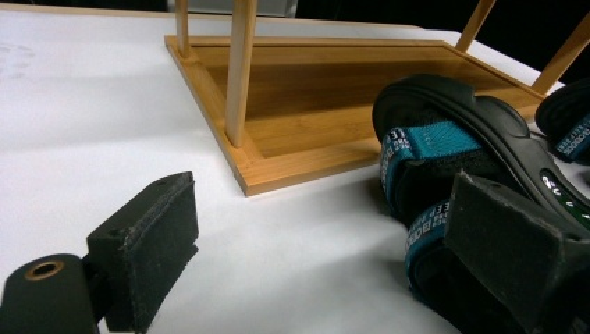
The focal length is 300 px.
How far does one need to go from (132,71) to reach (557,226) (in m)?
0.302

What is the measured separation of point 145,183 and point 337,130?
0.493 ft

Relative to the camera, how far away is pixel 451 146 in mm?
146

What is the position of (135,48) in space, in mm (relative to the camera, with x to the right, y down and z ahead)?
(-160, -120, 301)

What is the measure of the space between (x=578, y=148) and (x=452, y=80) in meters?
0.231

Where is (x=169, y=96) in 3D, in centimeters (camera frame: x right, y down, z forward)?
(-10.4, -5.8, 24.8)

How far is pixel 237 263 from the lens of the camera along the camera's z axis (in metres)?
0.152

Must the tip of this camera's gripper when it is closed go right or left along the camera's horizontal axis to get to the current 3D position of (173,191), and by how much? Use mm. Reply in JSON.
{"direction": "left", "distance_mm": 42}

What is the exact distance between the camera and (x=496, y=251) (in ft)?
0.247

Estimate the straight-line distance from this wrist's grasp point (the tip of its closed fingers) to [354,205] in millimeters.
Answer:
92

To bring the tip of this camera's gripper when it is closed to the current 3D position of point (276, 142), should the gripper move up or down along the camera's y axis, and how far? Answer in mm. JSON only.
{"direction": "up", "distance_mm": 26}

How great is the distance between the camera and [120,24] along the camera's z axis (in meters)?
0.336

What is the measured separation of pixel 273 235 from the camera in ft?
0.554

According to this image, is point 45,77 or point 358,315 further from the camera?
point 45,77

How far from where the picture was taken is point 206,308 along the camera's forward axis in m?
0.134

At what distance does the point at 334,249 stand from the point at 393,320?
4.5cm

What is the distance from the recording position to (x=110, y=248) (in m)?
0.061

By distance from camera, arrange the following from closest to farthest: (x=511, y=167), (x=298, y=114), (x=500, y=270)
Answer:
(x=500, y=270), (x=511, y=167), (x=298, y=114)

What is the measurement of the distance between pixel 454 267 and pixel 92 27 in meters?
0.390

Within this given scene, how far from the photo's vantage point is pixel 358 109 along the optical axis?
287mm

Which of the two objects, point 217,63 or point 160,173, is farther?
point 217,63

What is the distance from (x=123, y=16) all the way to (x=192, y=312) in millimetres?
366

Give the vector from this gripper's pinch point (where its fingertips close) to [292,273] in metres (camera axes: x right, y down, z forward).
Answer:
(-0.011, 0.047, 0.041)

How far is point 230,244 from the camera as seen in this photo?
0.160 meters

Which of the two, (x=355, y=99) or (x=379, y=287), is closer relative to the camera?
(x=379, y=287)

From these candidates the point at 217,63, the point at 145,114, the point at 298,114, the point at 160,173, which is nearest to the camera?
the point at 160,173

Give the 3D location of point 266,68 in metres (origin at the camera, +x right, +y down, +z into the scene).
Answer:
(-0.030, -0.102, 0.312)
